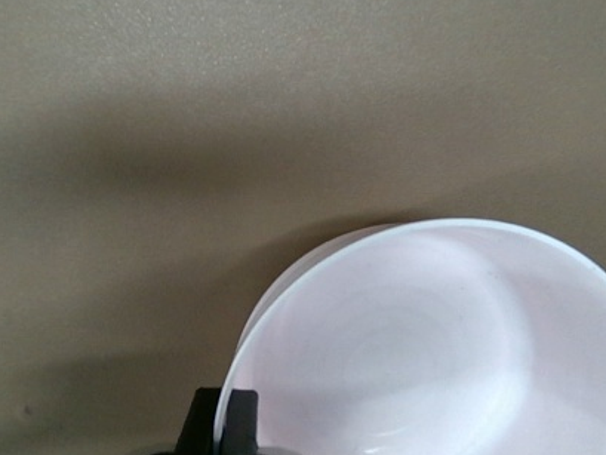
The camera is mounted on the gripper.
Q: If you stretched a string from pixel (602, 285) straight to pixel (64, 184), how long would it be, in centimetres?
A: 15 centimetres
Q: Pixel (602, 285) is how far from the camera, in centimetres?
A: 15 centimetres
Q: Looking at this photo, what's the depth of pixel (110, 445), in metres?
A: 0.18 metres
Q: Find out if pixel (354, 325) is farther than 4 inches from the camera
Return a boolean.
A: True
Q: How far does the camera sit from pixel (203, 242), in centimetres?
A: 17 centimetres
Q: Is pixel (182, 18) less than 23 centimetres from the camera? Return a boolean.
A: True
